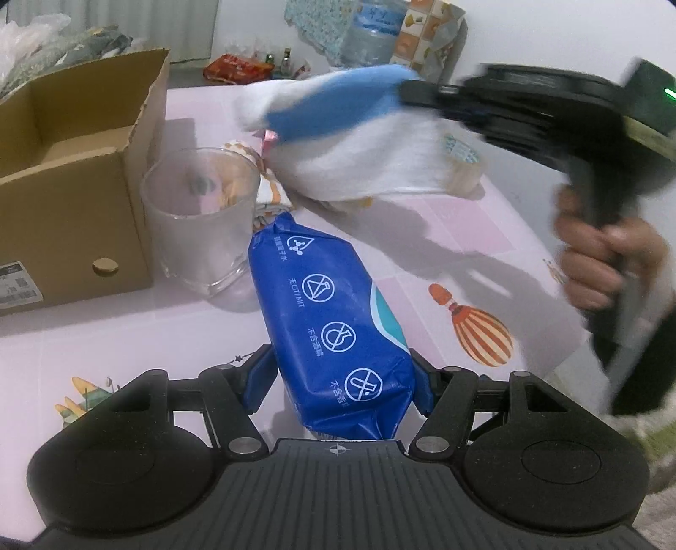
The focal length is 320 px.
camera range to the blue wipes pack at (330, 322): 12 centimetres
the open cardboard box at (80, 212) distance to camera: 13 centimetres
farther of the tape roll at (463, 169) and pixel (388, 326): the tape roll at (463, 169)
closer: pixel (271, 414) or the pink table at (423, 237): pixel (271, 414)
which nearer pixel (515, 31) vs pixel (430, 22): pixel (515, 31)
pixel (372, 41)-pixel (583, 235) closer to camera: pixel (583, 235)
